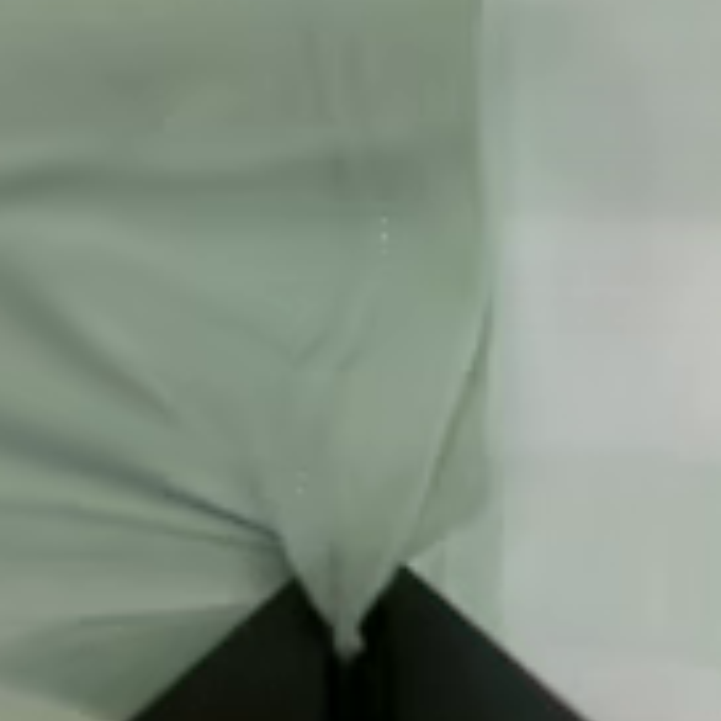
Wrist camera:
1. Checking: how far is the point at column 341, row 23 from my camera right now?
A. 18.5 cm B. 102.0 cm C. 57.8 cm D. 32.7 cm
A.
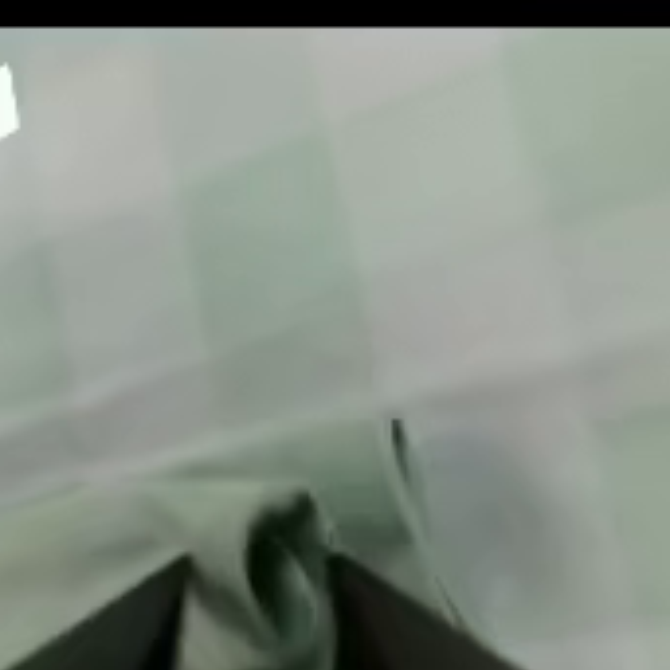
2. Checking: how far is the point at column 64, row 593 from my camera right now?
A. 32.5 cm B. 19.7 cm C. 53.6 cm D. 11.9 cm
B.
